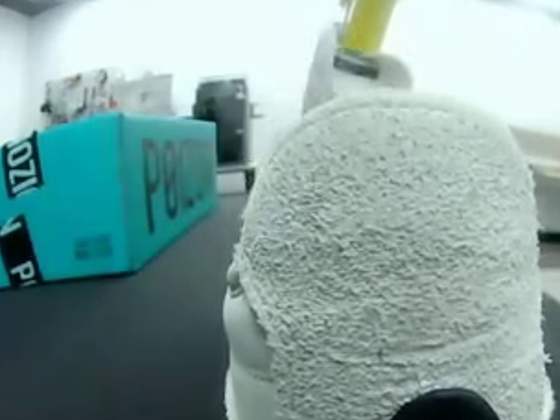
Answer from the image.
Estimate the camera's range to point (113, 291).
0.33 m
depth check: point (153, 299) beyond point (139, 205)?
no
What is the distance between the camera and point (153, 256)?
0.43 m
